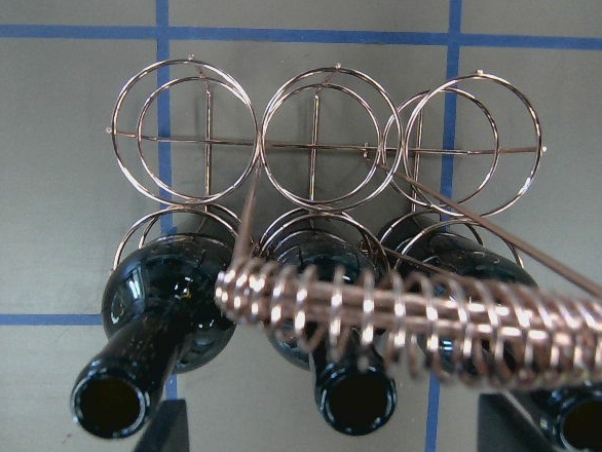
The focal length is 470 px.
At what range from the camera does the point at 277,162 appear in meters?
0.40

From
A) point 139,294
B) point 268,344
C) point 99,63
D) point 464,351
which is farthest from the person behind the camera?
point 268,344

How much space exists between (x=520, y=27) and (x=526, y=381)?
38.0cm

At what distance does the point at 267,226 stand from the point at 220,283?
31.1 centimetres

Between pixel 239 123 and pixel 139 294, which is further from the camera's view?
pixel 239 123

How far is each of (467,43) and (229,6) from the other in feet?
0.64

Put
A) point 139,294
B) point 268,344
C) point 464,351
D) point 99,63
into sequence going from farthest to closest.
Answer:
1. point 268,344
2. point 99,63
3. point 139,294
4. point 464,351

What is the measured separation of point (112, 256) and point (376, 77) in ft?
0.88

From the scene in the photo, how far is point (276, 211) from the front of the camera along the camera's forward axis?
0.40 metres

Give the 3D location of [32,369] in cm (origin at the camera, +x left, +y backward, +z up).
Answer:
(23.6, -41.4, -12.6)

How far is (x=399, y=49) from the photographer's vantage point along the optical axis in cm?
38.9

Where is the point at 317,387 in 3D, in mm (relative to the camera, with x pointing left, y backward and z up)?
(-6, -167, -57)

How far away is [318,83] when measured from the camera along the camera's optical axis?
1.250ft

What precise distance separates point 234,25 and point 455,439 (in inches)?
16.34

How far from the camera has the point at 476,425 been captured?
0.45 metres

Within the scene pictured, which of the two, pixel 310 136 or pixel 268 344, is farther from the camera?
pixel 268 344

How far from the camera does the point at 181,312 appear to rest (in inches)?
8.54

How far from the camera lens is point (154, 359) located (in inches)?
6.58

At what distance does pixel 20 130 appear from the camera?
1.259 ft

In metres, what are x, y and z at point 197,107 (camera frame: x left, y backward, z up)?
(0.084, -0.386, 0.097)

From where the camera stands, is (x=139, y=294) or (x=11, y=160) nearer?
(x=139, y=294)

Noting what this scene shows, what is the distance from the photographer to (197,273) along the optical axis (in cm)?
24.3

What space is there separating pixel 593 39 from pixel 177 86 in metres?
0.35
